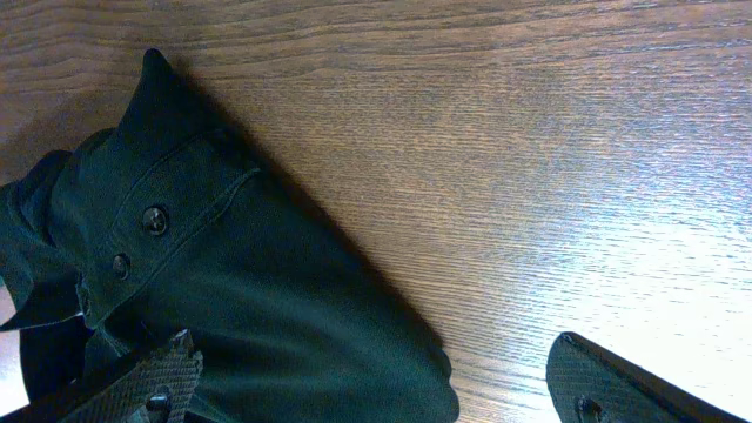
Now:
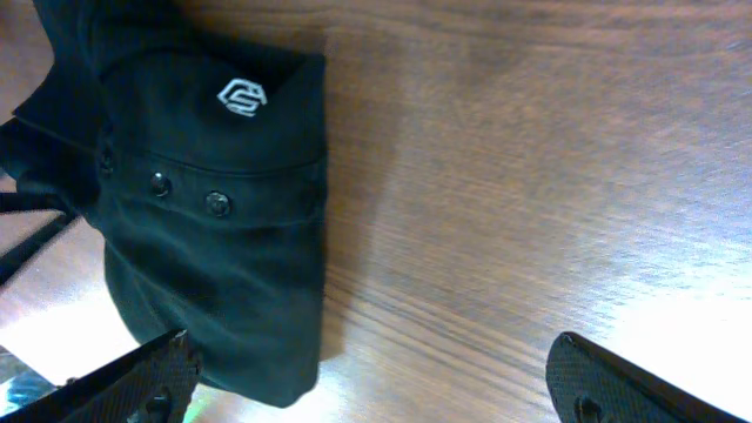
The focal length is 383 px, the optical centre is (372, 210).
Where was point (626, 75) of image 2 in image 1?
[278, 94]
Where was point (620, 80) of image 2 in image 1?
[276, 98]
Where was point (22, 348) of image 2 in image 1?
out of view
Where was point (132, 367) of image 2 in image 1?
on the gripper
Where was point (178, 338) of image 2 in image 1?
on the gripper
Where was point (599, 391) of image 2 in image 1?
on the gripper
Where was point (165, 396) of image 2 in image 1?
on the gripper
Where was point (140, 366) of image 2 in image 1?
on the gripper
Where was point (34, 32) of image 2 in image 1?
out of view
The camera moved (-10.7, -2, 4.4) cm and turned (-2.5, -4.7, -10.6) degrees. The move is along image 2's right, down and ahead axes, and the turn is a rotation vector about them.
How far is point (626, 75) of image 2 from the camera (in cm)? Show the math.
Same point in image 1: (278, 94)
Lens distortion: small
With the camera's turn undone = (278, 94) rotated by (2.5, 4.7, 10.6) degrees = (334, 65)
Parallax in x = 334 − 626 = -292 px
Pixels from centre = 334 − 372 = -38 px
Depth = (focal length × move right − pixels from centre × move ahead) ÷ parallax = (383 × (-10.7) − (-38) × 4.4) ÷ (-292) = (-4098.1 − (-167.2)) ÷ (-292) = -3930.9 ÷ (-292) = 13.5 cm
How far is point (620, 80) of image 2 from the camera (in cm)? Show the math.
Same point in image 1: (276, 98)
Lens distortion: small
With the camera's turn undone = (276, 98) rotated by (2.5, 4.7, 10.6) degrees = (331, 69)
Parallax in x = 331 − 620 = -289 px
Pixels from centre = 331 − 372 = -41 px
Depth = (focal length × move right − pixels from centre × move ahead) ÷ parallax = (383 × (-10.7) − (-41) × 4.4) ÷ (-289) = (-4098.1 − (-180.4)) ÷ (-289) = -3917.7 ÷ (-289) = 13.6 cm
